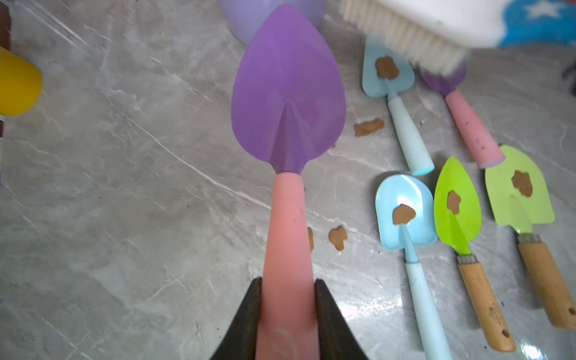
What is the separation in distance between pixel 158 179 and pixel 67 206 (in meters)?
0.140

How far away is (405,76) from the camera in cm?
28.7

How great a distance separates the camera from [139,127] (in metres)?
0.306

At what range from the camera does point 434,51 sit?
0.357ft

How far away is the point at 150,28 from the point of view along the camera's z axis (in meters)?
0.334

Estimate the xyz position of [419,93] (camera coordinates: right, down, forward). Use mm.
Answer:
(192, -115, 290)

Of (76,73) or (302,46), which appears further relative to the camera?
(76,73)

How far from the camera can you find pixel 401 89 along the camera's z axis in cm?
28.7

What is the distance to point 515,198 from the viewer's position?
0.842ft

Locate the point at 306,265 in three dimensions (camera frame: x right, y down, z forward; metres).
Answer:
(0.008, 0.034, 0.084)

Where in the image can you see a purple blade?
[288, 93]

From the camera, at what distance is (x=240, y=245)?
10.62 inches

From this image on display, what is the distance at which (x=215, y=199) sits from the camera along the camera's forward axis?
0.282m

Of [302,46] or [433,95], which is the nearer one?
[302,46]

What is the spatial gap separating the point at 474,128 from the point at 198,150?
1.197 feet

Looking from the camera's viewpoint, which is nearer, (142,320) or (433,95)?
(142,320)

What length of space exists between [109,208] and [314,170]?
297 millimetres

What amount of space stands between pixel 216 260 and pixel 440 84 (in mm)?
386
